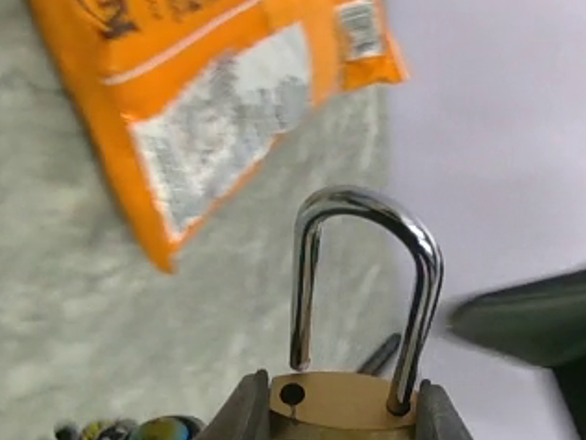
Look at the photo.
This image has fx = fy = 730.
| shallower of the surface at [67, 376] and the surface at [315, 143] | the surface at [67, 376] |
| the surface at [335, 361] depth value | 24.7 inches |
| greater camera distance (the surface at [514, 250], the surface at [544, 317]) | the surface at [514, 250] |
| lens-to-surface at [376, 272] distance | 27.0 inches |
